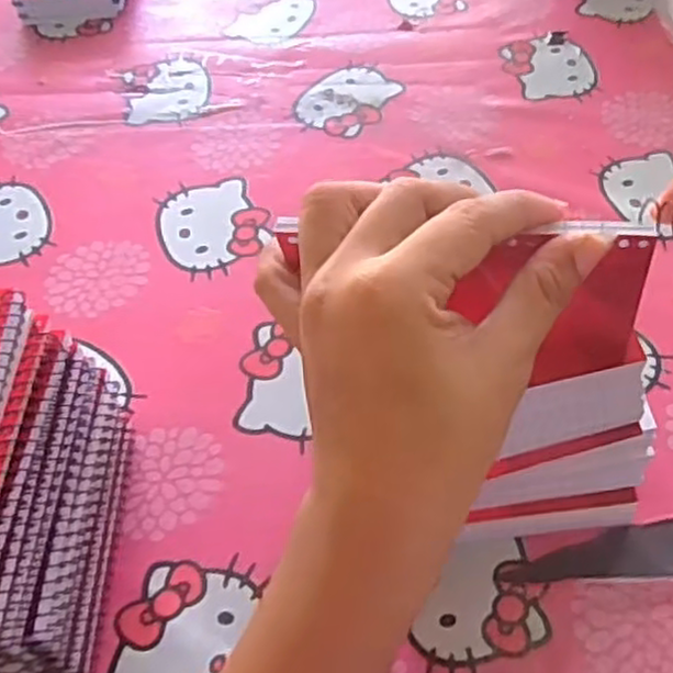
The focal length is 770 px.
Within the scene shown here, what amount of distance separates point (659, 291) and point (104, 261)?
37.2cm

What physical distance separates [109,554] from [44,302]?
184 mm

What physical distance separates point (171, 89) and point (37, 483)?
382mm

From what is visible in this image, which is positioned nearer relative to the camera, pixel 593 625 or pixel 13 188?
pixel 593 625

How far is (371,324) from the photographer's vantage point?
8.63 inches

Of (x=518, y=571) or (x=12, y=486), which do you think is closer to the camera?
(x=12, y=486)

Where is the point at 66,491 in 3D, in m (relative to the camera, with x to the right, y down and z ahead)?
(-0.119, 0.066, 0.393)

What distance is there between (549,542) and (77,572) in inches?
9.00

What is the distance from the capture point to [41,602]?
372mm

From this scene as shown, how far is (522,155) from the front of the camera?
552 mm

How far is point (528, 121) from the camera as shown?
572mm

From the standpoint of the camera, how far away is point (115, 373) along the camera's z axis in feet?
1.664

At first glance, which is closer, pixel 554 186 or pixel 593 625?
pixel 593 625

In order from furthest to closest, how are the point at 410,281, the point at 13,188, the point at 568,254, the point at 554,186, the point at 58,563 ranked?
1. the point at 13,188
2. the point at 554,186
3. the point at 58,563
4. the point at 568,254
5. the point at 410,281

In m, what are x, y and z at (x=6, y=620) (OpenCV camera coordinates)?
(-0.124, 0.106, 0.347)

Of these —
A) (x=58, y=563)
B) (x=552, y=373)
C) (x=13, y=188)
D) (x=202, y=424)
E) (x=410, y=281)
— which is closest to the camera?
(x=410, y=281)

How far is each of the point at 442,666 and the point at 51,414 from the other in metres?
0.216

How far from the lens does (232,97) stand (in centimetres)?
63.1

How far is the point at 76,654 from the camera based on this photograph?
0.408 metres

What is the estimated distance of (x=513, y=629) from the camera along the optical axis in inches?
15.71

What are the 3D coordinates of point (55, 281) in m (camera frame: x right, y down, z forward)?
(-0.184, -0.041, 0.553)

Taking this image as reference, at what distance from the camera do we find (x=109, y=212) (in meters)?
0.581

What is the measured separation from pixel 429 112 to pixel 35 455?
0.376 metres
